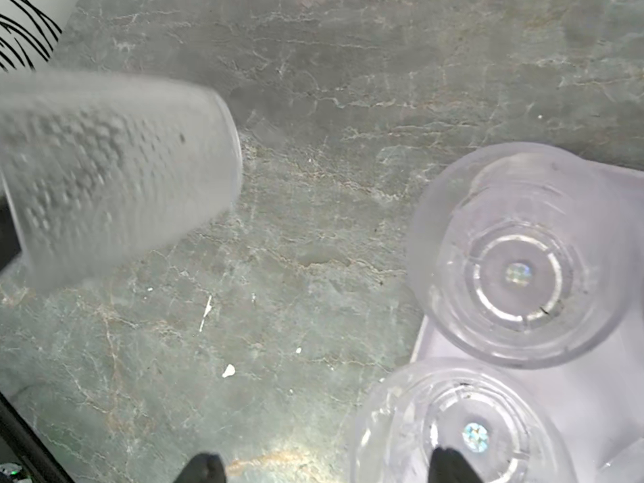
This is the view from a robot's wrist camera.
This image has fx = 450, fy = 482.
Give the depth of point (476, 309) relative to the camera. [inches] I'd estimate 10.4 inches.
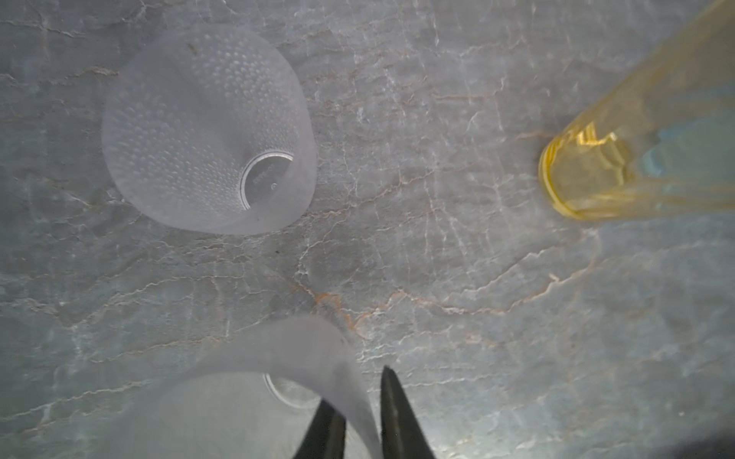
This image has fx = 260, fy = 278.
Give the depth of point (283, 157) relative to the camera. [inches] I'd estimate 6.9 inches.
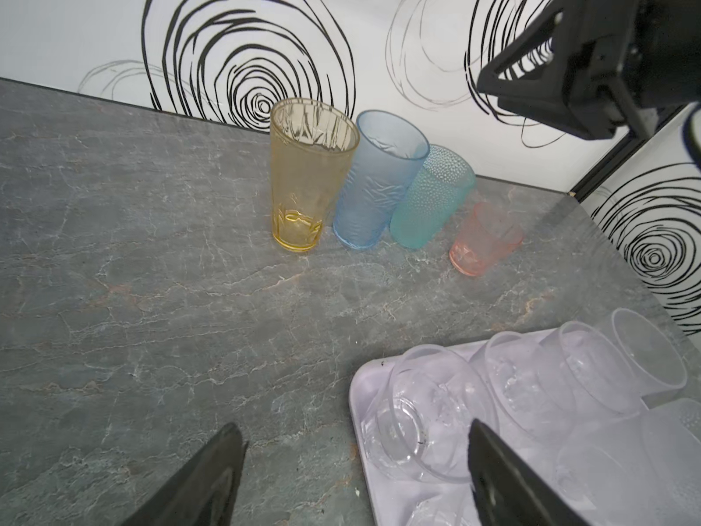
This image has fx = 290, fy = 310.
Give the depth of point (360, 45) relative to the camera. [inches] I'd estimate 18.1 inches.
